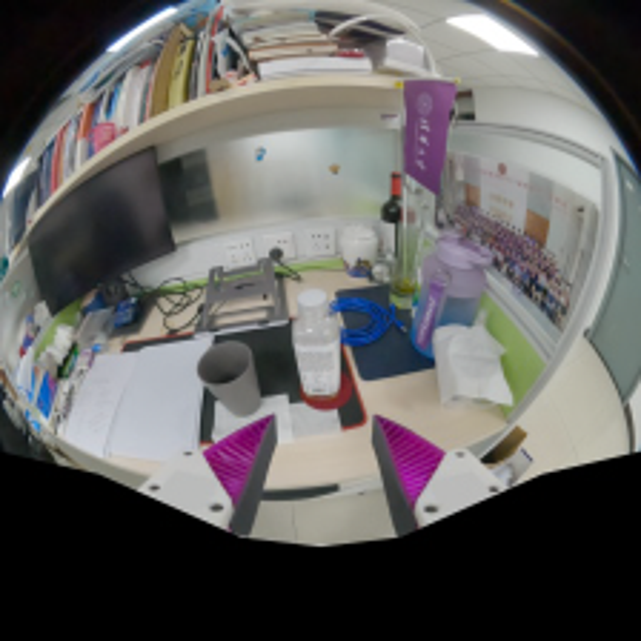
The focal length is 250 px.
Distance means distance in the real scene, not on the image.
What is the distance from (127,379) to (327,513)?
1.01 meters

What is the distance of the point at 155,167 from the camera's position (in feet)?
1.35

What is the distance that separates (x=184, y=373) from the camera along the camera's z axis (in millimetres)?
425

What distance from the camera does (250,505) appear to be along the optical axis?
0.07 meters

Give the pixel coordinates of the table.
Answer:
(316, 436)

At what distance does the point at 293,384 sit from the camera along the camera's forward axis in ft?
1.32

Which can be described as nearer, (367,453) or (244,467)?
(244,467)

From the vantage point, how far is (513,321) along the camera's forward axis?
10.87 inches

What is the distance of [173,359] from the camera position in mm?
456

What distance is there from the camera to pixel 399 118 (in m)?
0.46

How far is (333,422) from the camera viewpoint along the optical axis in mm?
343

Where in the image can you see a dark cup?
(227, 376)

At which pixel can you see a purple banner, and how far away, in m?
[430,138], 0.266 m

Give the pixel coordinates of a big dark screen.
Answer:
(110, 224)

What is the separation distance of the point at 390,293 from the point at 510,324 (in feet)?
1.08

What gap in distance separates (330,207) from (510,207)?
0.49 m

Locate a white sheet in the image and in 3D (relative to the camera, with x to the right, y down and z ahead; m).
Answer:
(121, 407), at (-0.398, 0.176, 0.347)

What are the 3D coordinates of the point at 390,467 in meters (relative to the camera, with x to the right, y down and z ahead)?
(0.030, 0.065, 0.093)

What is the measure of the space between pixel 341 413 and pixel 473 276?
28.1cm

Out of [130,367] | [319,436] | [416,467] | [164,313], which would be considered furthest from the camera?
[164,313]

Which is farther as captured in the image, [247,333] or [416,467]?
[247,333]

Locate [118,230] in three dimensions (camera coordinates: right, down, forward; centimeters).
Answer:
(-52.5, -22.9, 44.5)

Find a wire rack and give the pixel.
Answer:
[247,296]
